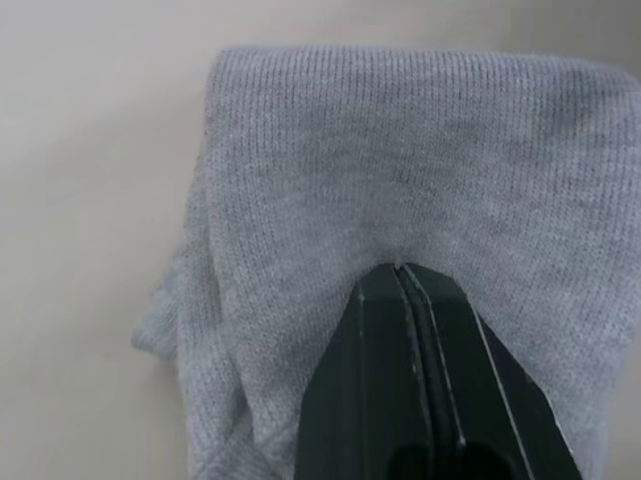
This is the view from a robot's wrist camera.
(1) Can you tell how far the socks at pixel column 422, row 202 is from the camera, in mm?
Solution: 97mm
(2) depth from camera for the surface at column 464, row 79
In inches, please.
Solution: 3.5in
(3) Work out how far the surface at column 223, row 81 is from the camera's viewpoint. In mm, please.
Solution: 89mm
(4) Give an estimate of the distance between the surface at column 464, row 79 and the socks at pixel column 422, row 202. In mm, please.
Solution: 23mm
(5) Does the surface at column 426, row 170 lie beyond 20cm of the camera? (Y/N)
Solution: N
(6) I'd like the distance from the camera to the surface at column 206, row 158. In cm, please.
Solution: 9.1cm
